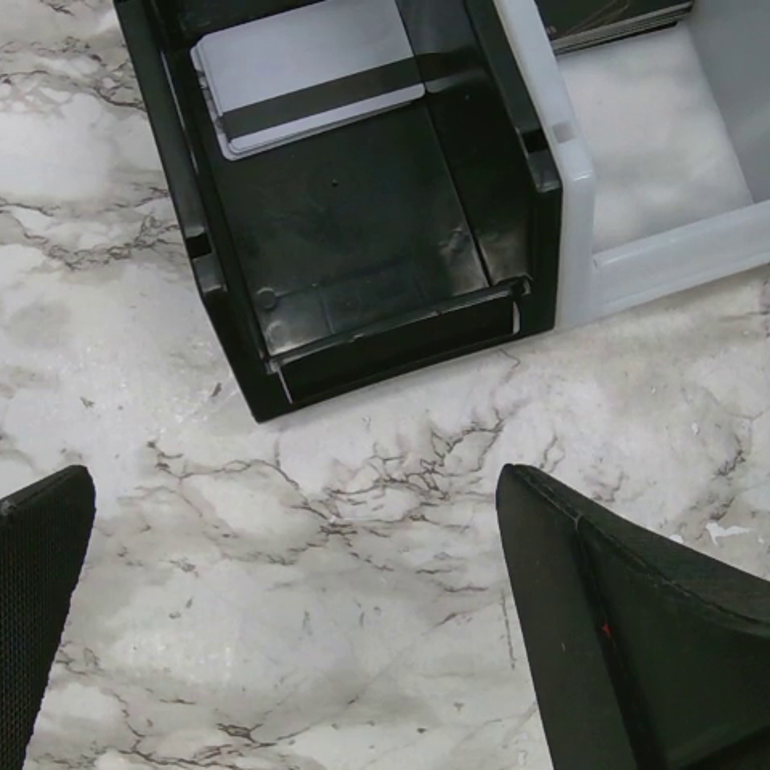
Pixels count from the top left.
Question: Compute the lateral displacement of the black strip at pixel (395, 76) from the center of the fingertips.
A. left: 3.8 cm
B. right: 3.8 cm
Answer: B

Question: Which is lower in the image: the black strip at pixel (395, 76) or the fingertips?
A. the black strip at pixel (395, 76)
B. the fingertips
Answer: B

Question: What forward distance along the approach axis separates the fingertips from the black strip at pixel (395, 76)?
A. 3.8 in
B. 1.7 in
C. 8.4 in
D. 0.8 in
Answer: C

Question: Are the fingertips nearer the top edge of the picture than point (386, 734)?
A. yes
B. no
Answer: A

